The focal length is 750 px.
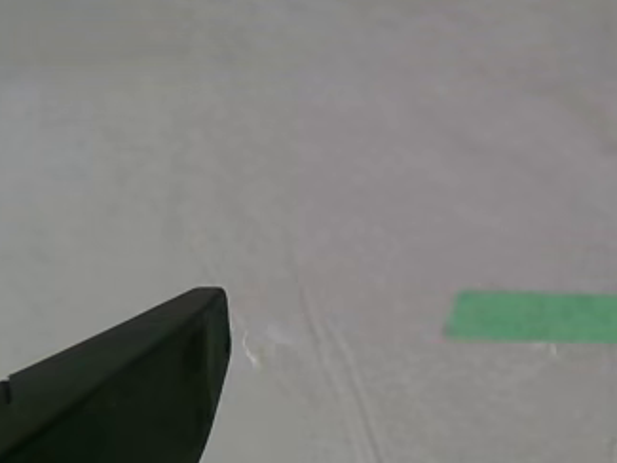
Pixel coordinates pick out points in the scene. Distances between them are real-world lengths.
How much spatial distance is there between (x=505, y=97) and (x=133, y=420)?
0.240m

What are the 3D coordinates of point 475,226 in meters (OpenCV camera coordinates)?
(0.066, -0.002, 0.288)

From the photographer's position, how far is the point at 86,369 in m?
0.082

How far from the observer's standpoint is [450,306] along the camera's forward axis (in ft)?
0.939

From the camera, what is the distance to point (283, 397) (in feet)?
0.960

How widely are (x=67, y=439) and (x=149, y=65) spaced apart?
0.259m

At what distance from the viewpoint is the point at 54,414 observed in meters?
0.073

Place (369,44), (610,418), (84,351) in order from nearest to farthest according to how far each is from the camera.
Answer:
(84,351) < (610,418) < (369,44)

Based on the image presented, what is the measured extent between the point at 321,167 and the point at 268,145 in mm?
23

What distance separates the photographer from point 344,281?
29.4 centimetres

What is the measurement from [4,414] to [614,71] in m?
0.272

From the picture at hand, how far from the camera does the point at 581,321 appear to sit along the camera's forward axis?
27.8 cm

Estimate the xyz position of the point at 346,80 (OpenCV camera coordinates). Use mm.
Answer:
(16, -61, 301)

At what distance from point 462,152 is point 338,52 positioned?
0.065 metres

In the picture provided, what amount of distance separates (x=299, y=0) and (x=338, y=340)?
13.9cm

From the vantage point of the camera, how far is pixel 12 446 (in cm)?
6.8

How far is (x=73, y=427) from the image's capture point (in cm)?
7.5

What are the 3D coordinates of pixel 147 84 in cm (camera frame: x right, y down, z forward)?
(-6.4, -6.0, 31.4)

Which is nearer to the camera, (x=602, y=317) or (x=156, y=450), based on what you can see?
(x=156, y=450)

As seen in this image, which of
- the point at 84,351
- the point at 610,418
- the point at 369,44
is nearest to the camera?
the point at 84,351

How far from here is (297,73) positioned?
0.305 m

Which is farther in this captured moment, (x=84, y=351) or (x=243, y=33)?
(x=243, y=33)

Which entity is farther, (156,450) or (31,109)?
(31,109)
